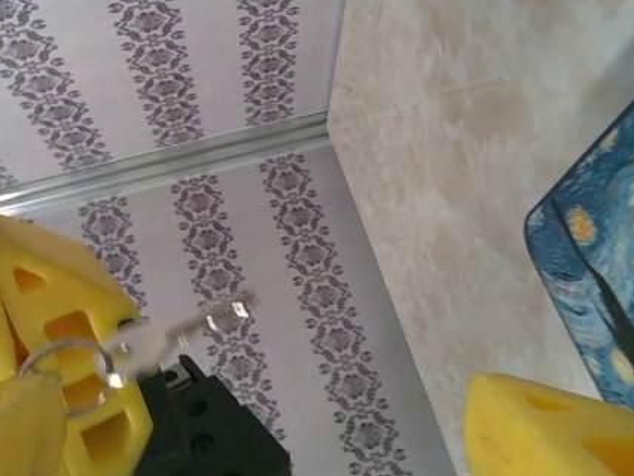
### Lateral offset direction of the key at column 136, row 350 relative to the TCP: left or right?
left

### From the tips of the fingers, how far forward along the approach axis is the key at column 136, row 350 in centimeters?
2.8cm

